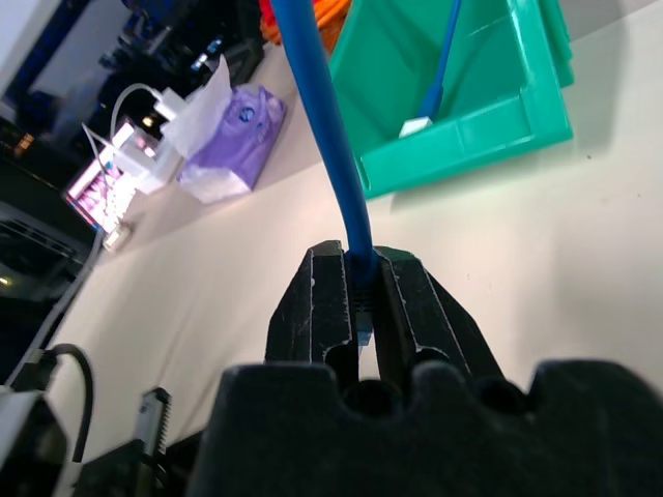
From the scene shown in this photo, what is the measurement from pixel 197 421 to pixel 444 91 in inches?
10.63

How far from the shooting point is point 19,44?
2.696 feet

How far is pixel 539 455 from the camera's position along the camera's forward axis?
0.154 feet

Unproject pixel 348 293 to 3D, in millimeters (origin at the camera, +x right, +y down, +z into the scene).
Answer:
(4, 8, 75)

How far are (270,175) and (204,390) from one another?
205 mm

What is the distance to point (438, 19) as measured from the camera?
280 mm

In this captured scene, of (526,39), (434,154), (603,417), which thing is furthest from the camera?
(434,154)

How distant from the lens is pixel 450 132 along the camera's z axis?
18.8 centimetres

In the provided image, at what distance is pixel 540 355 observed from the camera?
151 mm

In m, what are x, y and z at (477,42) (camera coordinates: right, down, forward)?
(0.102, -0.137, 0.271)

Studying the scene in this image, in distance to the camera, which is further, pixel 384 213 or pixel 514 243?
pixel 384 213

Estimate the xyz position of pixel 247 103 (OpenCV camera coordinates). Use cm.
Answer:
(-8.4, -15.8, 44.3)

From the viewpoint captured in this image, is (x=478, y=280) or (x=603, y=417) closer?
(x=603, y=417)

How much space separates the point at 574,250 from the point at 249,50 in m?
0.57

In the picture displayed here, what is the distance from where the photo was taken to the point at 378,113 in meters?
0.25

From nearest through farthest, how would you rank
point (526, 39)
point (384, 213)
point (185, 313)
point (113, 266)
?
point (526, 39) < point (384, 213) < point (185, 313) < point (113, 266)

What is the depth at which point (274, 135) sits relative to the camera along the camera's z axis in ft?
1.42

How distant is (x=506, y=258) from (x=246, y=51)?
1.806 ft

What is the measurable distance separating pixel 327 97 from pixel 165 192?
1.988ft

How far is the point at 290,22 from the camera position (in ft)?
0.22

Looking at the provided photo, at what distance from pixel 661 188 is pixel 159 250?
18.30 inches

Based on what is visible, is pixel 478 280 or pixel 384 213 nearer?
pixel 478 280

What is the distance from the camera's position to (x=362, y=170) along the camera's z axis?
226 mm
